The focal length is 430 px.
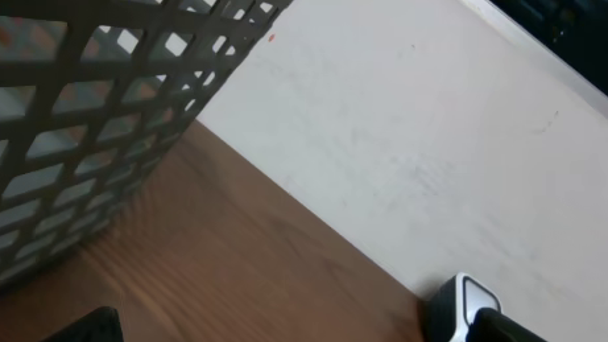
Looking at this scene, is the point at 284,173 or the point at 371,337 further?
the point at 284,173

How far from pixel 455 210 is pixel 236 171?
317 mm

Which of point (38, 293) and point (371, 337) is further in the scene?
point (371, 337)

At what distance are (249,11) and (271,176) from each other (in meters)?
0.454

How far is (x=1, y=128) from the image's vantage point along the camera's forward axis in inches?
5.03

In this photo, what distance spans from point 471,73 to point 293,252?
0.326 metres

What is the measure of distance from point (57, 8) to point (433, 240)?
1.971 ft

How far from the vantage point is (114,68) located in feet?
0.503

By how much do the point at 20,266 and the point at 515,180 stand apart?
0.570 m

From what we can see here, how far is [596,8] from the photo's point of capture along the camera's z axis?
0.556m

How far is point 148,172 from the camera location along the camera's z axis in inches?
11.48

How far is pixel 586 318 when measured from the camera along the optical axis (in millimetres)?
619

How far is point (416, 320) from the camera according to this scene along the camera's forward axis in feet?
1.974

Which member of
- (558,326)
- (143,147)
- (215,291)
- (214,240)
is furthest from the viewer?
(558,326)

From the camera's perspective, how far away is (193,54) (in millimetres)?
200

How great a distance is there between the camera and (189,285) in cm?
38.1

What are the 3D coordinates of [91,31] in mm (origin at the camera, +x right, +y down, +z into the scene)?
(-64, -42, 127)

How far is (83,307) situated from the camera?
0.978ft

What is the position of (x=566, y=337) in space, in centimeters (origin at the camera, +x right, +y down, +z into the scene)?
(38.7, 24.6, 63.2)

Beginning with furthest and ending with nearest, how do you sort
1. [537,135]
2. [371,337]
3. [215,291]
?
[537,135] → [371,337] → [215,291]

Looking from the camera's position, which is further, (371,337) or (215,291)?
(371,337)

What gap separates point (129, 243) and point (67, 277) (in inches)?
2.77

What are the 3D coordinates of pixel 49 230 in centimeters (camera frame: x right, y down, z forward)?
(-13.8, 3.2, 22.6)
